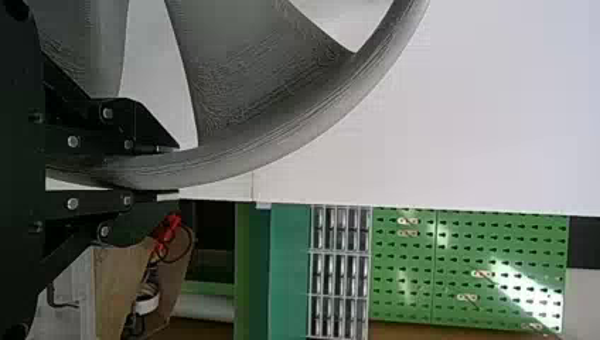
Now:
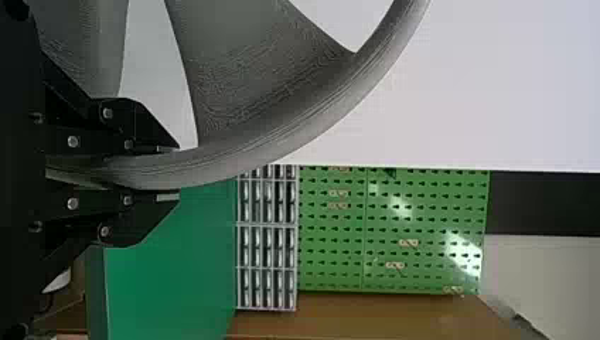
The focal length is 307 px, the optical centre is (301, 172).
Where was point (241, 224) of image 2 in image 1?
[314, 251]
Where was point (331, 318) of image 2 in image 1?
out of view
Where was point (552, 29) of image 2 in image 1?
out of view
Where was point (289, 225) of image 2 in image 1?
[363, 254]
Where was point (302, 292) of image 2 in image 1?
[371, 322]
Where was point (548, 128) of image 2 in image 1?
out of view
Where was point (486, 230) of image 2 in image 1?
[566, 263]
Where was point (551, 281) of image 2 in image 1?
out of view
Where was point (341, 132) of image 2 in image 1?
[523, 178]
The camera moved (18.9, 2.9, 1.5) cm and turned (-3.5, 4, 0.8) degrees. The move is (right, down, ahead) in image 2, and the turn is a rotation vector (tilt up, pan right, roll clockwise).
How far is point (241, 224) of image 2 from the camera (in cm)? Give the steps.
Match in image 1: (314, 251)
Lens distortion: small
Without the rotation = (314, 251) rotated by (3.5, -4, -0.8) degrees = (293, 231)
Disparity in x = 293 - 241 = 52 px
Pixels from centre = 293 - 301 = -8 px
Depth = (focal length * move right - pixels from centre * move ahead) / disparity = (307 * 18.9 - (-8) * 1.5) / 52 = (5802.3 - (-12)) / 52 = 5814.3 / 52 = 111.8 cm
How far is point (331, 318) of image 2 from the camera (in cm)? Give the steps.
Match in image 1: out of view, so can't triangulate
Depth by eye: about 111.9 cm
